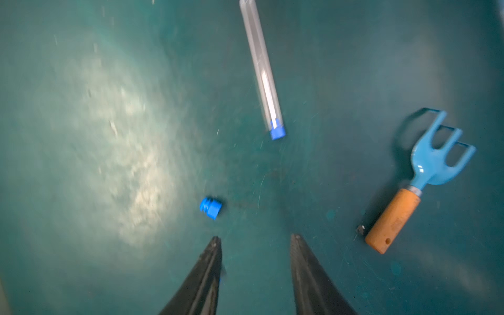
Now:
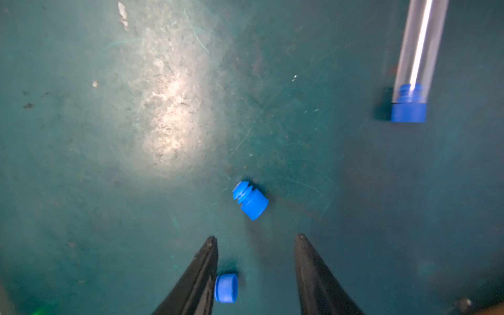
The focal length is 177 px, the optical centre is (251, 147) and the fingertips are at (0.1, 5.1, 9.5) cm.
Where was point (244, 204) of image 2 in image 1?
[207, 211]
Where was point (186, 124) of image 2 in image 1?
[162, 176]
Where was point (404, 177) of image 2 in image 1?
[294, 165]
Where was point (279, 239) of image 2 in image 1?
[238, 229]
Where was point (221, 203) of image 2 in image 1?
[194, 219]
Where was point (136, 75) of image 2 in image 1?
[126, 158]
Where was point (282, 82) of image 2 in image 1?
[212, 137]
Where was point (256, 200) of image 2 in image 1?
[213, 206]
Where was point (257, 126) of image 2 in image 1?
[204, 164]
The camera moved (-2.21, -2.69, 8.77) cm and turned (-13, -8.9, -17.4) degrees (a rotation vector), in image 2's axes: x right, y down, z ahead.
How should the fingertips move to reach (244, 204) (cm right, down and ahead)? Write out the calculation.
Same point in image 1: (207, 211)
Lens distortion: small
With the camera's turn undone = (207, 211) rotated by (13, 8.9, 17.4) degrees = (226, 157)
Disparity in y = 157 - 204 = -47 px
Pixels from centre = 157 - 147 = 10 px
Depth = (focal length * move down - pixels from centre * move ahead) / disparity = (177 * (-2.69) - 10 * 8.77) / (-47) = (-476.13 - 87.7) / (-47) = -563.83 / (-47) = 12.0 cm
Right of the camera: about -0.5 cm
Down from the camera: about 3.6 cm
From the fingertips = (right, down, depth) - fingertips = (-0.5, 3.6, 12.0) - (0.1, 5.1, 9.5) = (-0.6, -1.5, 2.5) cm
If I closed now, would that point be between the fingertips? no
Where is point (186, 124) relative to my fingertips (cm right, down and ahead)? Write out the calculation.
Same point in image 1: (162, 176)
Lens distortion: small, but non-square pixels can throw off triangulation
Depth by eye: about 11.5 cm
Right of the camera = (x - centre x) * depth / focal length = (186 - 251) * 11.5 / 177 = -4.2 cm
Down from the camera = (y - centre y) * depth / focal length = (124 - 147) * 11.5 / 177 = -1.5 cm
From the fingertips = (right, down, depth) - fingertips = (-4.2, -1.5, 11.5) - (0.1, 5.1, 9.5) = (-4.3, -6.6, 2.0) cm
If I closed now, would that point be between the fingertips? no
